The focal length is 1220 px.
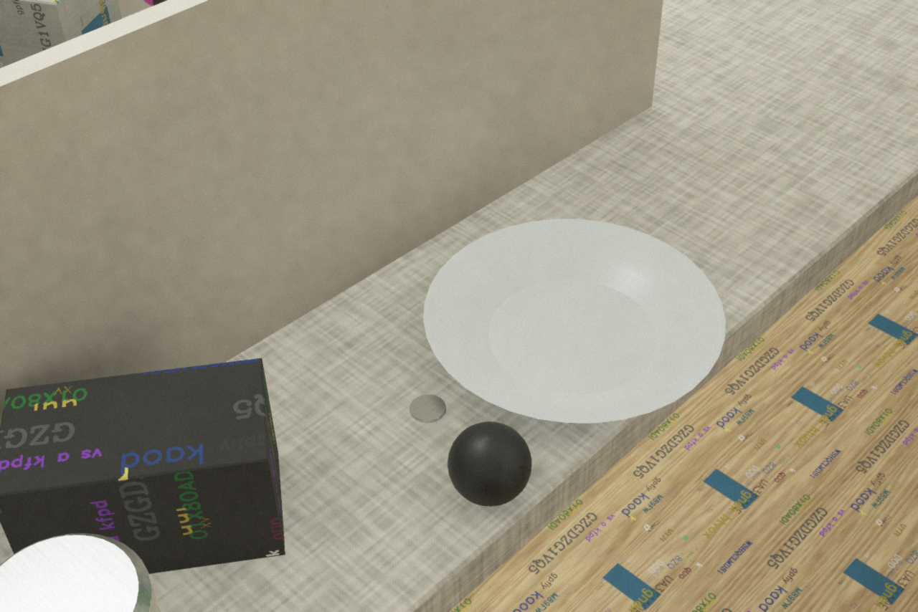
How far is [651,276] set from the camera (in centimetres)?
73.7

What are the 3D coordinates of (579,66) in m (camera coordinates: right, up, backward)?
(0.080, 0.159, -0.808)

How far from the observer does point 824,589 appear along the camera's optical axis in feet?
5.119

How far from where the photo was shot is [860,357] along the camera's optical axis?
1.870 m

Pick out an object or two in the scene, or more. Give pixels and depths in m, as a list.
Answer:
- plate [574, 321]: 0.721 m
- ball [489, 464]: 0.597 m

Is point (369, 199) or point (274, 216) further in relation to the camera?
point (369, 199)

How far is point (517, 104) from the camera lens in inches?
30.75

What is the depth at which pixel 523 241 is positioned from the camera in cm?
75.6

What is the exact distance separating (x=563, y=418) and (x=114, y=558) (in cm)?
26.2

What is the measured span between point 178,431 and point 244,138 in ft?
0.522

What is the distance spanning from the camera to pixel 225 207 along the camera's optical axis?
64.5cm

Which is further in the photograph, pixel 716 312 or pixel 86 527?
pixel 716 312

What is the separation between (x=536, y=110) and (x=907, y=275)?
139.5 cm

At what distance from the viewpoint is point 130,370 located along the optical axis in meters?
0.655

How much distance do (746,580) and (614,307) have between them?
955mm

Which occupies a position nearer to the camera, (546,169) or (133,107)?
(133,107)

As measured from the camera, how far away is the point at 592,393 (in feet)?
2.221

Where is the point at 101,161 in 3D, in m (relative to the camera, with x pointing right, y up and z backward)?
(-0.168, 0.068, -0.574)
